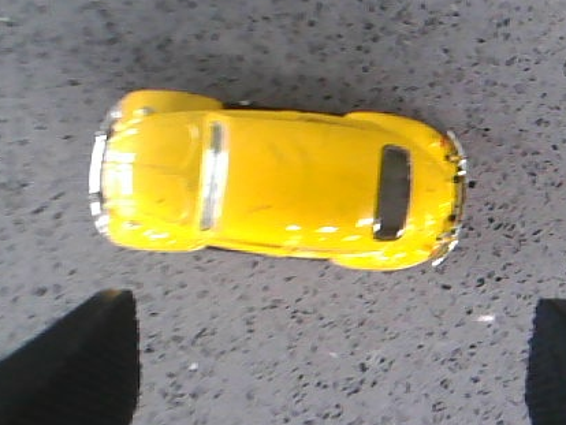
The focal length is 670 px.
Q1. How far away from the viewer does point (442, 279) sit?
(a) 21.3 cm
(b) 46.5 cm
(c) 101.6 cm
A1. a

Q2. I'd like the distance from the camera to point (99, 48).
(a) 22.1 cm
(b) 44.4 cm
(c) 11.0 cm
(d) 88.9 cm
A2. a

Q3. Give me the depth of point (7, 164).
(a) 52.6 cm
(b) 22.5 cm
(c) 14.7 cm
(d) 34.4 cm
A3. b

Q4. From where this photo was taken, how far away is point (317, 212)?
(a) 12.0 cm
(b) 17.9 cm
A4. b

Q5. In this image, which is closer: point (134, 85) or point (410, 172)?
(a) point (134, 85)
(b) point (410, 172)
A5. b

Q6. What is the depth value of point (270, 298)?
(a) 21.8 cm
(b) 5.9 cm
(c) 11.3 cm
A6. a

Q7. Point (99, 48) and point (317, 212): distance?
(a) 14.4 cm
(b) 6.4 cm
(c) 21.6 cm
(d) 9.6 cm
A7. d

Q8. Find the distance between point (134, 85) and point (270, 298).
(a) 8.1 cm
(b) 1.1 cm
(c) 4.2 cm
(d) 2.1 cm
A8. a

